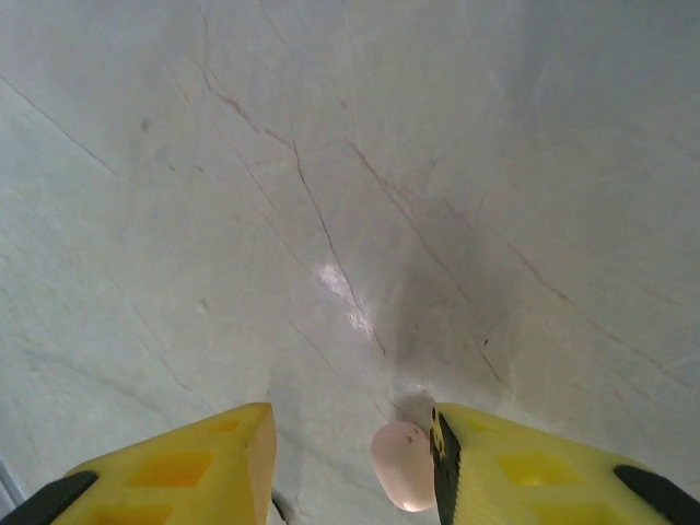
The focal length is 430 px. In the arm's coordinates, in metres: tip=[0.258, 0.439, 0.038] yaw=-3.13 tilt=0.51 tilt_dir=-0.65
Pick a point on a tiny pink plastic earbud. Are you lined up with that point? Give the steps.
Tiny pink plastic earbud: pixel (403, 467)
Spot straight below the gripper: (386, 383)
Error right in the picture ≈ 0.008 m
Error up in the picture ≈ -0.015 m
Picture right, in the arm's axes = (cos(yaw), sin(yaw)) = (cos(-3.13), sin(-3.13)) = (-1.000, -0.012)
Picture up, in the arm's axes = (-sin(yaw), cos(yaw)) = (0.012, -1.000)
Move = error right × picture right + error up × picture up = 0.008 × (-1.000, -0.012) + (-0.015) × (0.012, -1.000) = (-0.008, 0.015) m
Target = tip + move = (0.258, 0.439) + (-0.008, 0.015) = (0.250, 0.454) m
Distance to move = √((-0.008)² + 0.015²) = 0.017 m
Lined up (within 0.02 m)? 0.017 < 0.02, so yes
